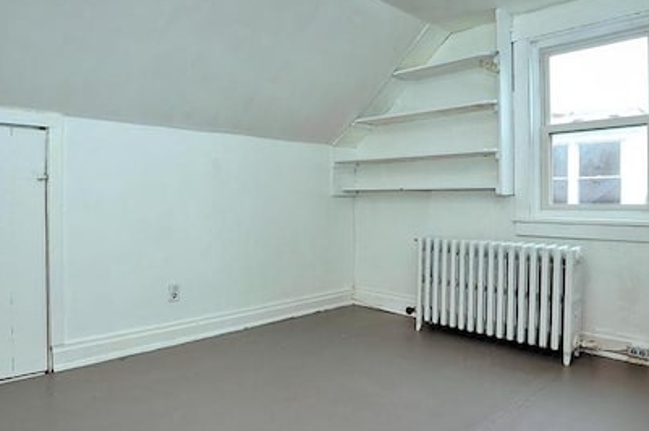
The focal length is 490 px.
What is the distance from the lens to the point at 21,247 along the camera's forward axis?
2.85m

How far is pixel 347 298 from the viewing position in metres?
4.78

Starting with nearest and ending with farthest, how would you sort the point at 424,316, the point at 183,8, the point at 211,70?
the point at 183,8, the point at 211,70, the point at 424,316

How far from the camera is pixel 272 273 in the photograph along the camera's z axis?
4.18 metres

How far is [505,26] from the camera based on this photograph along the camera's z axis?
3.49 metres

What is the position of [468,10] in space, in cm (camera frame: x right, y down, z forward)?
(102, -145, 350)

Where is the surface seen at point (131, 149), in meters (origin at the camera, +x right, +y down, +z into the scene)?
(-1.30, -0.44, 3.30)

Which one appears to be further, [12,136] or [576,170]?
[576,170]

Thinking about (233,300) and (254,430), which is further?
(233,300)

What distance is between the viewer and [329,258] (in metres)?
4.63

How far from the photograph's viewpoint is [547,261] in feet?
10.6

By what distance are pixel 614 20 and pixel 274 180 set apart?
2.67m

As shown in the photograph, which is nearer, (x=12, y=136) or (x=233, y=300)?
(x=12, y=136)

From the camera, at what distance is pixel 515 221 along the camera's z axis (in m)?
3.66

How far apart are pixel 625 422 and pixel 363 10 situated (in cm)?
278

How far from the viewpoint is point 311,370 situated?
117 inches

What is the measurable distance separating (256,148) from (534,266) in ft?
7.44

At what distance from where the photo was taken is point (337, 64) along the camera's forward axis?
3697 millimetres

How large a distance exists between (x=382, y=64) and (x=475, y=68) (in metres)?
0.72

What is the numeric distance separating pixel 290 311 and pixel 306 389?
1634 millimetres

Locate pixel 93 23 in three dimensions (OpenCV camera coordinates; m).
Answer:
(-1.22, -1.01, 2.56)

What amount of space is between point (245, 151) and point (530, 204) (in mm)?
2201

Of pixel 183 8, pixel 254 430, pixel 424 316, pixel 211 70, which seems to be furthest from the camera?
pixel 424 316
